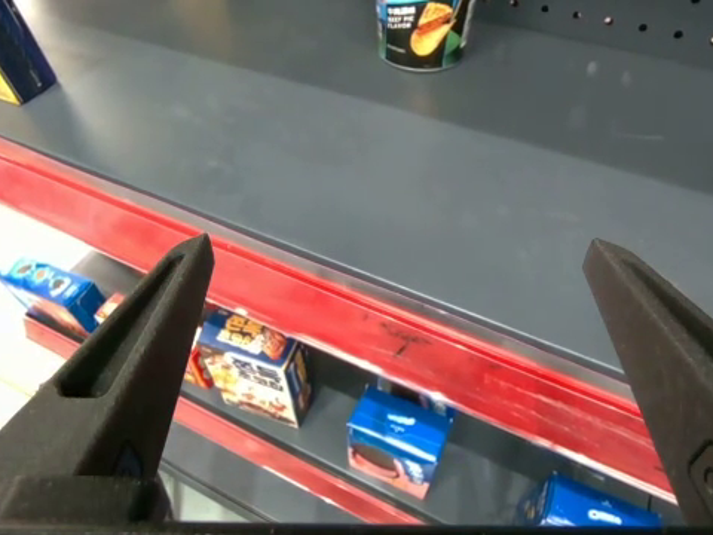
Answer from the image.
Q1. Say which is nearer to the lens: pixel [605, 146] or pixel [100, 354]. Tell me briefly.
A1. pixel [100, 354]

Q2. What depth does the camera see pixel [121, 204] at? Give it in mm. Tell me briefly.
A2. Depth: 312 millimeters.

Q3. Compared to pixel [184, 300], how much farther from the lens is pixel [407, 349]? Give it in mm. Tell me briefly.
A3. Something like 173 millimeters.

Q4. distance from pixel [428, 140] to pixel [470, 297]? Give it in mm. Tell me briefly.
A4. About 130 millimeters.

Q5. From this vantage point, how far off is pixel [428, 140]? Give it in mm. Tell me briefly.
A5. Around 339 millimeters.

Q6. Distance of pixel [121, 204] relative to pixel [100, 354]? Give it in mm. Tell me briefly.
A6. Around 253 millimeters.

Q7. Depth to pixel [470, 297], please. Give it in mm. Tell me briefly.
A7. Looks like 263 millimeters.

